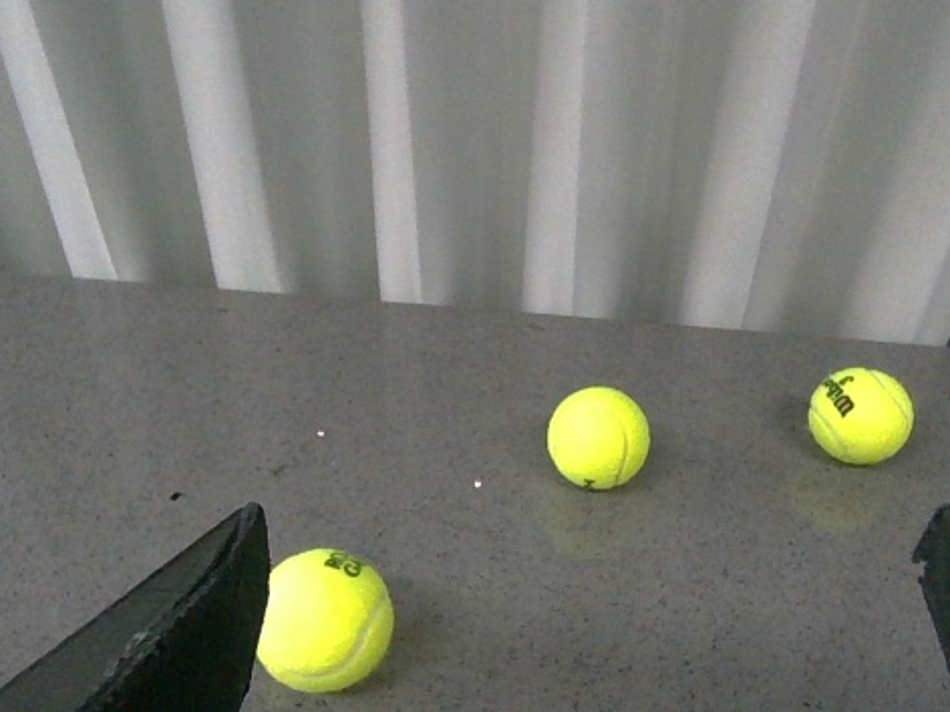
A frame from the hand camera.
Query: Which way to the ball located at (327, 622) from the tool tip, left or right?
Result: left
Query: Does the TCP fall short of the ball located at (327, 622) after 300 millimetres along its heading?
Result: No
